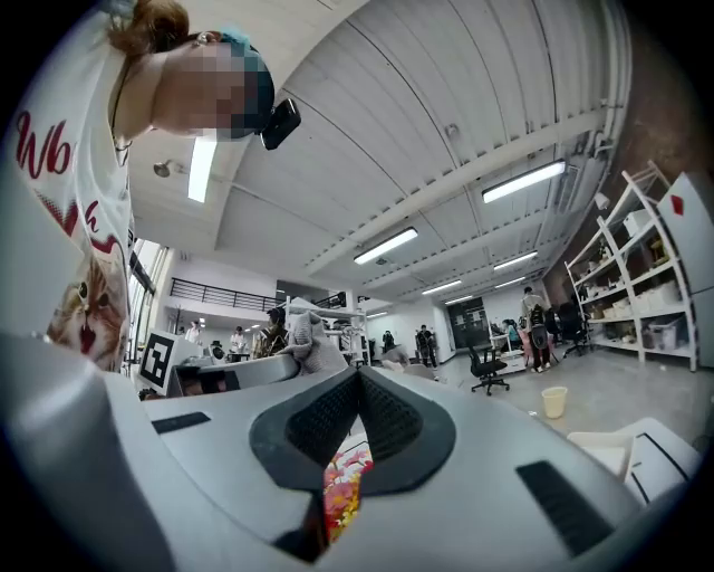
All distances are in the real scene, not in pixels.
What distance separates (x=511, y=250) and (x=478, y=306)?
6.963 feet

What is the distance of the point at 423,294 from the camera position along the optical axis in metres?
5.003

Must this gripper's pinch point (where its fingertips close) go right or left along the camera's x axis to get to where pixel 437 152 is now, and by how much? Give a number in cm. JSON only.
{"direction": "right", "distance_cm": 88.8}

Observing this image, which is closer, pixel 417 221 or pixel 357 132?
pixel 357 132

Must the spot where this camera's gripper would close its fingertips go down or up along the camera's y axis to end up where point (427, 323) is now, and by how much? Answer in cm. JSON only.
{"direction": "down", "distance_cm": 116.1}

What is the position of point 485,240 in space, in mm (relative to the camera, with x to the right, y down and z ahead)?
(2706, -932, 3076)

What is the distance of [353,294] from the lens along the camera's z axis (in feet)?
15.542

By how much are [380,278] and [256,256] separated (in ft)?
10.621

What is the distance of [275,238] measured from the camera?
9.034 ft

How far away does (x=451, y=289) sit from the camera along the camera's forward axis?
17.083 feet

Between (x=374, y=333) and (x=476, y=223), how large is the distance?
14.077 ft

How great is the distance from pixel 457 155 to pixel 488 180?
72.3cm

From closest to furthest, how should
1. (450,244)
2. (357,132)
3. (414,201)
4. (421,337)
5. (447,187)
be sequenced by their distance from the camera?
(357,132)
(447,187)
(414,201)
(450,244)
(421,337)

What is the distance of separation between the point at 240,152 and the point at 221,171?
0.493 m

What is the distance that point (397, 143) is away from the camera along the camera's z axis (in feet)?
4.750

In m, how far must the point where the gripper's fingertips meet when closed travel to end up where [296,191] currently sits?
2.342

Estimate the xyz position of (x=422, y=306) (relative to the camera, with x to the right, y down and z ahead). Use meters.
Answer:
(1.958, 0.711, 5.095)

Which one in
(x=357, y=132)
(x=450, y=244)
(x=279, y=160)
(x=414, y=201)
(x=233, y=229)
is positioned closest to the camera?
(x=357, y=132)

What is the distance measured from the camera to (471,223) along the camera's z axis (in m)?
2.743

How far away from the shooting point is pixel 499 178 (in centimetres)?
175.6

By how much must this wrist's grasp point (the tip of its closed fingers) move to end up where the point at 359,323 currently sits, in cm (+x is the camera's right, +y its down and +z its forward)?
(0.2, 94.7, 410.4)

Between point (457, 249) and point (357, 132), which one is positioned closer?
point (357, 132)

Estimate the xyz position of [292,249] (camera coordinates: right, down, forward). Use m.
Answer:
(-1.322, -0.677, 3.152)

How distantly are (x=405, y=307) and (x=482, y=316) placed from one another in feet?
8.808

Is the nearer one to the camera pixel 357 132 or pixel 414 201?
pixel 357 132

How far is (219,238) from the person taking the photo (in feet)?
8.102

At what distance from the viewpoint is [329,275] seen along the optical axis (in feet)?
14.320
